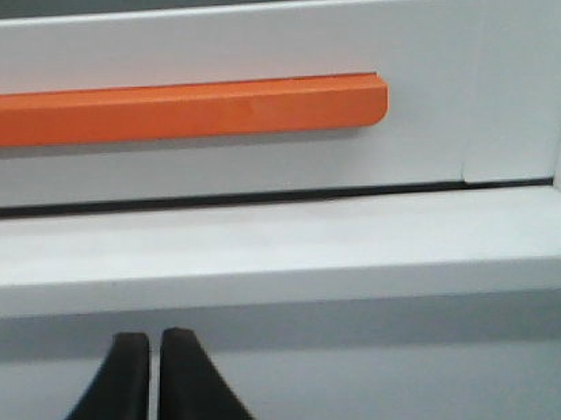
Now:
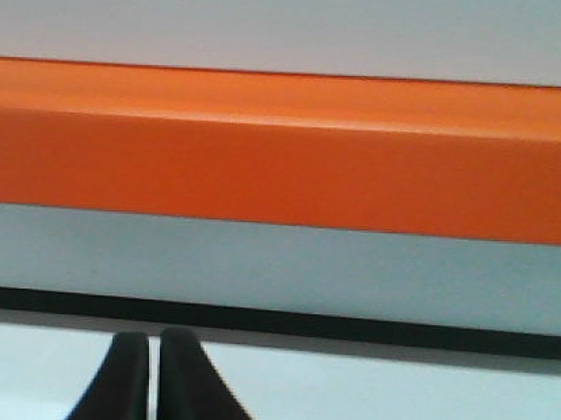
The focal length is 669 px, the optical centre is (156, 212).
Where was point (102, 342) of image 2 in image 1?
[53, 232]
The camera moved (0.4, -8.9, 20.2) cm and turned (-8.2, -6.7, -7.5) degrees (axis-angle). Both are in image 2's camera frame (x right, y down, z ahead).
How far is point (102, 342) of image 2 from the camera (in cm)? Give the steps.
Same point in image 1: (53, 232)
Lens distortion: small
Corrected for the turn = (53, 232) rotated by (8.2, 6.7, 7.5) degrees = (136, 128)
Parallax in y = 128 - 342 = -214 px
Pixels from centre = 128 - 212 = -84 px
Depth = (focal length * move down - pixels from centre * move ahead) / parallax = (669 * (-8.9) - (-84) * 20.2) / (-214) = (-5954.1 - (-1696.8)) / (-214) = -4257.3 / (-214) = 19.9 cm
